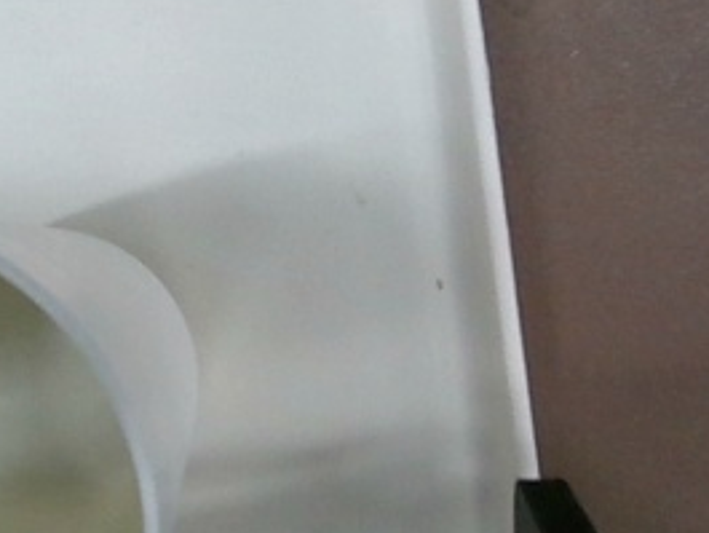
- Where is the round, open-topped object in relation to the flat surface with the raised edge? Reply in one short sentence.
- It is on the flat surface.
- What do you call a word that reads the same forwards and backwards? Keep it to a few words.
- A palindrome
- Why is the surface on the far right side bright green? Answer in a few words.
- It's brown, not bright green.
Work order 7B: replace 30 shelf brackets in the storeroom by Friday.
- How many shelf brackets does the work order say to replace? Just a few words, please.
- 30 shelf brackets
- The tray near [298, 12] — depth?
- approx. 19.3 cm
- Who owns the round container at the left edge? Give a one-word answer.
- Unknown
